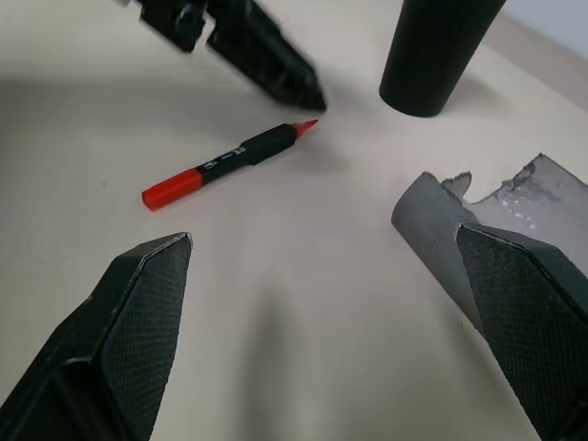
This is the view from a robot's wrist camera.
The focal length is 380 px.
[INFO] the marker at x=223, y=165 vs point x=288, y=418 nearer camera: point x=288, y=418
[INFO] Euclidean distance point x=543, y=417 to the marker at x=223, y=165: 17.7 cm
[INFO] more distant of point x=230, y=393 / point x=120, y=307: point x=230, y=393
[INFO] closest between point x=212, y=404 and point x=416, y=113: point x=212, y=404
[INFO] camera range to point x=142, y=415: 6.8 cm
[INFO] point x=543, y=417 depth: 6.9 cm
